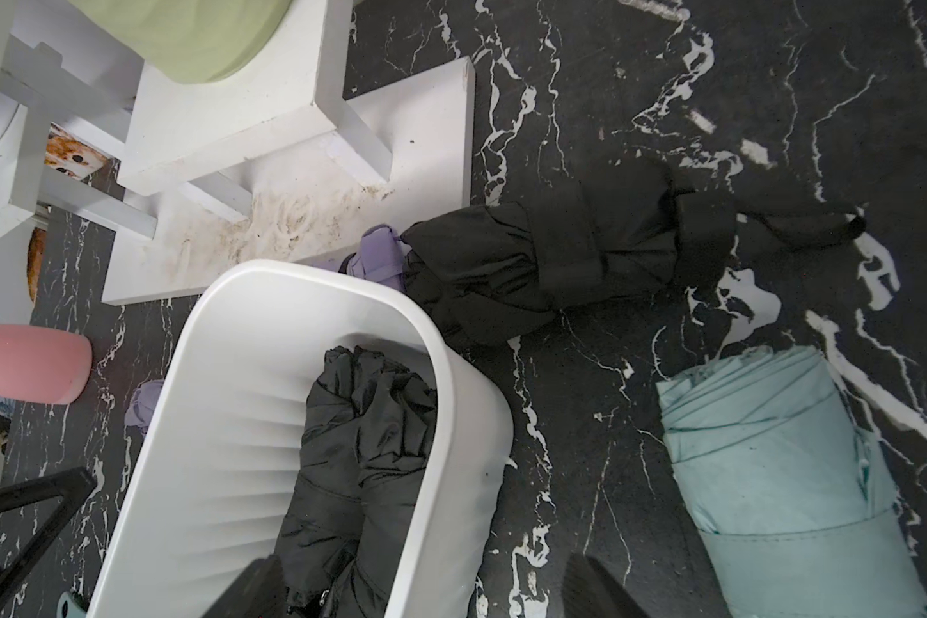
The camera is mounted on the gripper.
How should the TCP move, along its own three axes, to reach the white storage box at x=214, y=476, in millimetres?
You'd move 128 mm left, 99 mm down and 132 mm forward.

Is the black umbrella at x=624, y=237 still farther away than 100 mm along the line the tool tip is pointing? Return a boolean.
true

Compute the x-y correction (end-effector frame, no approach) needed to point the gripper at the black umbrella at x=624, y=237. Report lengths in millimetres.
Roughly 100 mm right and 31 mm up.

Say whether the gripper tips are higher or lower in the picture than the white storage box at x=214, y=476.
The gripper tips are lower in the picture.

